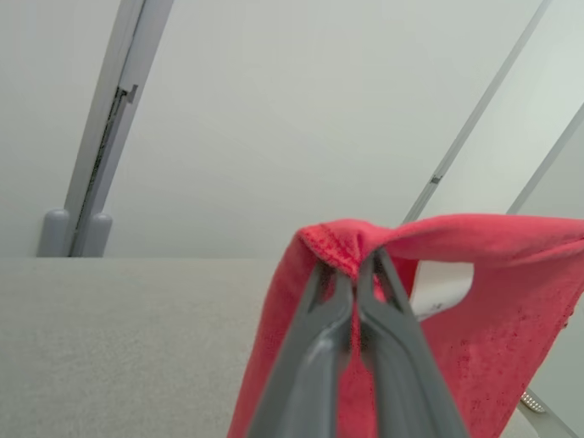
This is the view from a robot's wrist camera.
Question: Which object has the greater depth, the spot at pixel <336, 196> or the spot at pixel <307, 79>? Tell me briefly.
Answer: That's the spot at pixel <336, 196>.

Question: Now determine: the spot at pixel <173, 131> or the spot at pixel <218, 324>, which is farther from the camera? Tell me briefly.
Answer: The farther one is the spot at pixel <173, 131>.

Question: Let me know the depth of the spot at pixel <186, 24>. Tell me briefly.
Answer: Around 0.741 m.

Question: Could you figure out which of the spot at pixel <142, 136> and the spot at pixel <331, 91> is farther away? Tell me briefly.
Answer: I think the spot at pixel <331, 91>.

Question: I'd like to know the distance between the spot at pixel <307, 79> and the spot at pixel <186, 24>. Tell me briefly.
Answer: I get 0.281 m.

